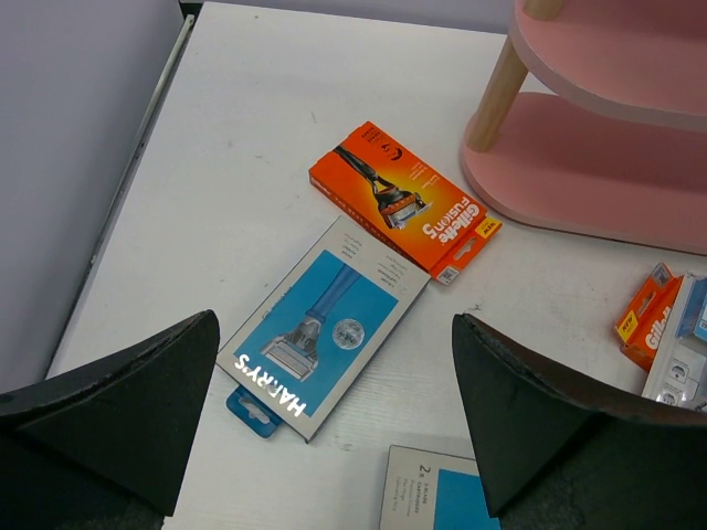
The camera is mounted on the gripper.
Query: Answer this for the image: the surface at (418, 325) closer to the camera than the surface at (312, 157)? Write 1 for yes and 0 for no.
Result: 1
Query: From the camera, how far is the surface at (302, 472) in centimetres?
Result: 38.2
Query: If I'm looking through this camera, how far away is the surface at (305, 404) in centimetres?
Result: 37.2
